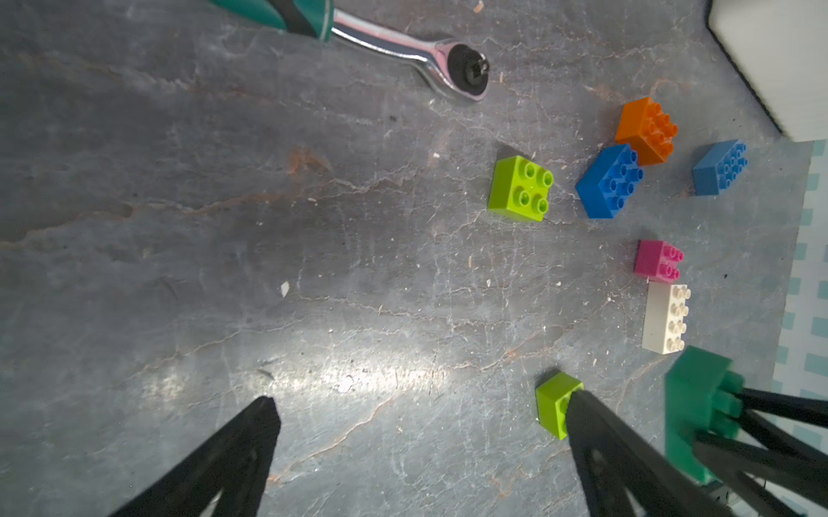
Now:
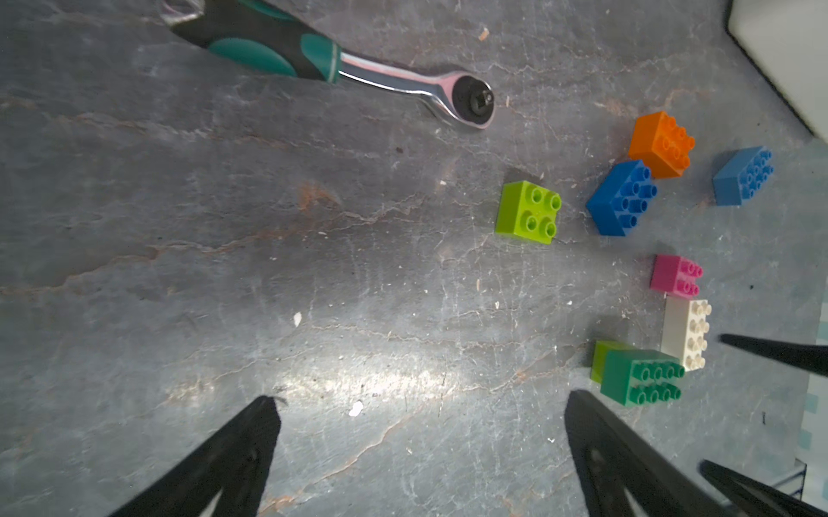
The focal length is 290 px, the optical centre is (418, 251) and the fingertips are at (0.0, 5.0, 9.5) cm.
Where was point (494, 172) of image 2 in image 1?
[487, 148]
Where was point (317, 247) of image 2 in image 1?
[306, 214]
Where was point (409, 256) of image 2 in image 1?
[401, 228]
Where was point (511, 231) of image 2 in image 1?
[504, 206]
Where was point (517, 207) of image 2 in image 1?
[510, 182]
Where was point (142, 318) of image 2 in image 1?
[114, 280]
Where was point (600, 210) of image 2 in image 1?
[589, 192]
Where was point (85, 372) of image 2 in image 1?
[48, 337]
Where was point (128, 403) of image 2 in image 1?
[97, 373]
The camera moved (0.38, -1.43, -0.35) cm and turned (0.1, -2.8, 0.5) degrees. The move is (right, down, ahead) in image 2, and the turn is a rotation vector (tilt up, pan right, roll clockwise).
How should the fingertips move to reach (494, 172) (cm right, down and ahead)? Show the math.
Match in image 1: (487, 148)
Lens distortion: small, but non-square pixels can throw off triangulation
Depth: about 18.9 cm
Right of the camera: about 5.0 cm
Down from the camera: about -4.8 cm
Offset = (right, down, depth) - fingertips = (5.0, -4.8, 18.9) - (0.0, 5.0, 9.5) = (5.0, -9.8, 9.4) cm
Between the fingers? no
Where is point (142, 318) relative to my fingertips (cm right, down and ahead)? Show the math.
Match in image 1: (114, 280)
Lens distortion: small, but non-square pixels can throw off triangulation
Depth: about 12.2 cm
Right of the camera = (x - centre x) * depth / focal length = (142 - 418) * 12.2 / 290 = -11.6 cm
Down from the camera = (y - centre y) * depth / focal length = (318 - 251) * 12.2 / 290 = 2.8 cm
Offset = (right, down, depth) - fingertips = (-11.6, 2.8, 12.2) - (0.0, 5.0, 9.5) = (-11.6, -2.2, 2.7) cm
Between the fingers? no
